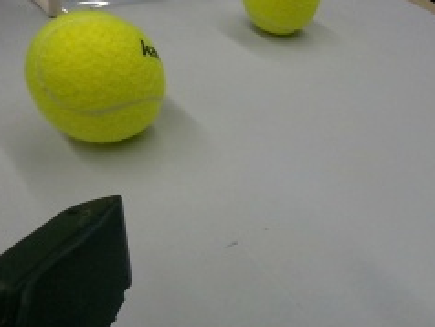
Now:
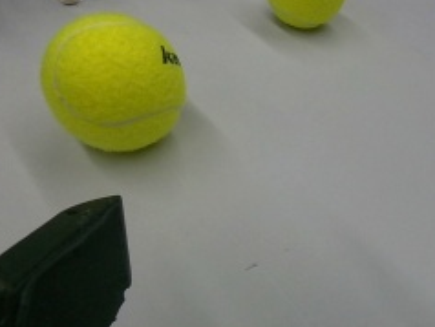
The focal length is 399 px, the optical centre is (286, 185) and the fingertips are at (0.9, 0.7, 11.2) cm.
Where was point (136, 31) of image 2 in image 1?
[116, 25]
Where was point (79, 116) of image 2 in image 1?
[62, 104]
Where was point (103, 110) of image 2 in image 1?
[85, 98]
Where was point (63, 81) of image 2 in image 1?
[46, 71]
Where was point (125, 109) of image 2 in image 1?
[106, 97]
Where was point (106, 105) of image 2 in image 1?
[88, 92]
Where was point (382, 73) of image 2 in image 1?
[358, 74]
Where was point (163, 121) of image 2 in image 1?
[144, 111]
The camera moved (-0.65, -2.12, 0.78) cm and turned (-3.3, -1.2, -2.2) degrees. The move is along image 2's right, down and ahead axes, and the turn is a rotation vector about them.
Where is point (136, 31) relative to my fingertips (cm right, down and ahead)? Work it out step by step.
Same point in image 1: (116, 25)
Lens distortion: small
Without the rotation = (116, 25) rotated by (3.3, 1.2, 2.2) degrees = (128, -7)
Parallax in y = -7 - 31 = -38 px
Pixels from centre = -7 - 185 = -192 px
Depth = (focal length × move down - pixels from centre × move ahead) / parallax = (399 × (-2.12) - (-192) × 0.78) / (-38) = (-845.88 - (-149.76)) / (-38) = -696.12 / (-38) = 18.3 cm
Right of the camera = (x - centre x) × depth / focal length = (136 - 286) × 18.3 / 399 = -6.9 cm
Down from the camera = (y - centre y) × depth / focal length = (31 - 185) × 18.3 / 399 = -7.1 cm
Offset = (right, down, depth) - fingertips = (-6.9, -7.1, 18.3) - (0.9, 0.7, 11.2) = (-7.8, -7.8, 7.1) cm
Is that point where the fingertips would close? no
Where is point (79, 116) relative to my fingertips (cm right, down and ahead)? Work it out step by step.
Same point in image 1: (62, 104)
Lens distortion: small
Without the rotation = (62, 104) rotated by (3.3, 1.2, 2.2) degrees = (74, 72)
Parallax in y = 72 - 116 = -44 px
Pixels from centre = 72 - 185 = -113 px
Depth = (focal length × move down - pixels from centre × move ahead) / parallax = (399 × (-2.12) - (-113) × 0.78) / (-44) = (-845.88 - (-88.14)) / (-44) = -757.74 / (-44) = 17.2 cm
Right of the camera = (x - centre x) × depth / focal length = (79 - 286) × 17.2 / 399 = -8.9 cm
Down from the camera = (y - centre y) × depth / focal length = (116 - 185) × 17.2 / 399 = -3.0 cm
Offset = (right, down, depth) - fingertips = (-8.9, -3.0, 17.2) - (0.9, 0.7, 11.2) = (-9.8, -3.7, 6.0) cm
Is that point where the fingertips would close? no
